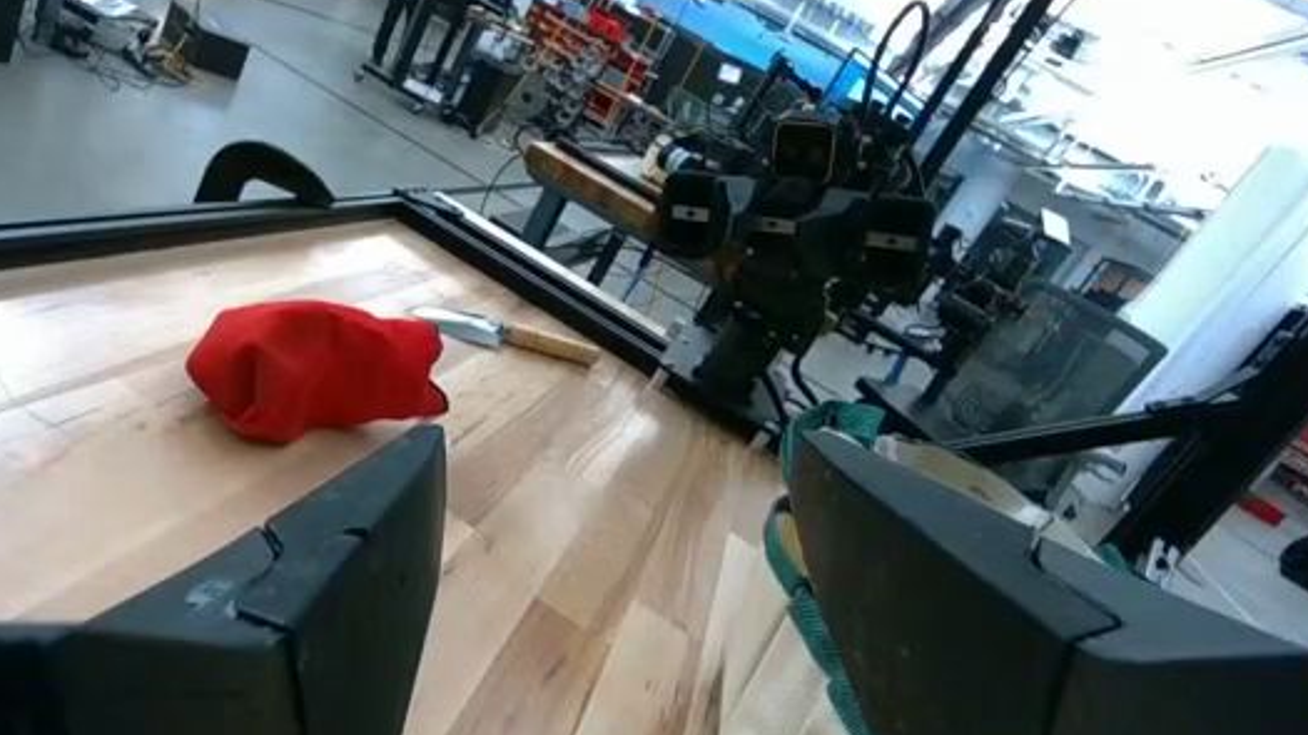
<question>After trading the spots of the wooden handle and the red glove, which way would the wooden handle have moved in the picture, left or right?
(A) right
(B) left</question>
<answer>(B)</answer>
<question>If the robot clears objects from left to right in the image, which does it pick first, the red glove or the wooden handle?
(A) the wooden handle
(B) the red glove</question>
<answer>(B)</answer>
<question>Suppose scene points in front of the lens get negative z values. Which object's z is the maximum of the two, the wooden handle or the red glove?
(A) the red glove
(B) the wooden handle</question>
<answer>(A)</answer>
